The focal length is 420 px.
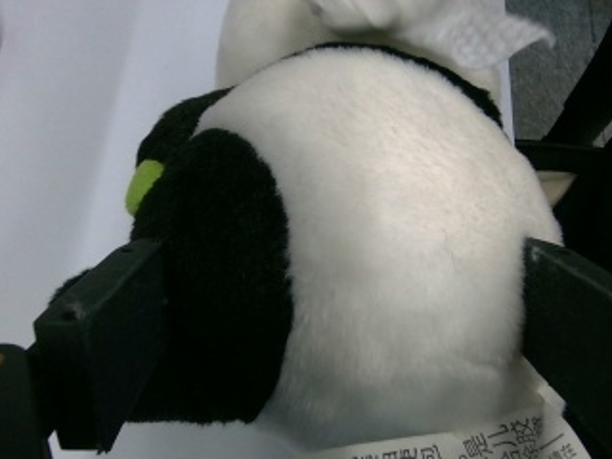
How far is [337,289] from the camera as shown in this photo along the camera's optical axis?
0.273 ft

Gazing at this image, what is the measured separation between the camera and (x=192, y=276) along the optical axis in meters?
0.09

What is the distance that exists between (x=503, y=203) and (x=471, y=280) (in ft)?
0.07

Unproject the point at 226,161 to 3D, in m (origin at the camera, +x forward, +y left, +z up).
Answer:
(0.091, 0.017, 0.015)

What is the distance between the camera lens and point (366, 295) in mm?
82

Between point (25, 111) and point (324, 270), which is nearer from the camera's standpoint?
point (324, 270)

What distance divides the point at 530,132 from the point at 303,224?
1.06 m

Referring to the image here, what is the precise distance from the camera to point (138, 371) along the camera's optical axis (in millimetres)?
77

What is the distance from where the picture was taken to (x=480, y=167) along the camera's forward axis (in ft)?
0.30

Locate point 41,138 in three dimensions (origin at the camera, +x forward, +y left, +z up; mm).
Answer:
(247, 160, 55)

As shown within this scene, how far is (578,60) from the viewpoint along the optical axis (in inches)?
39.97

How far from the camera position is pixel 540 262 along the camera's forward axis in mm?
86

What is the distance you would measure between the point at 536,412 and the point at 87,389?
86 mm

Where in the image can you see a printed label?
(458,446)

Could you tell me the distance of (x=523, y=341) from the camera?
89mm

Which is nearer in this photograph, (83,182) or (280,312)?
(280,312)

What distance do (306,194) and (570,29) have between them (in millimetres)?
1256
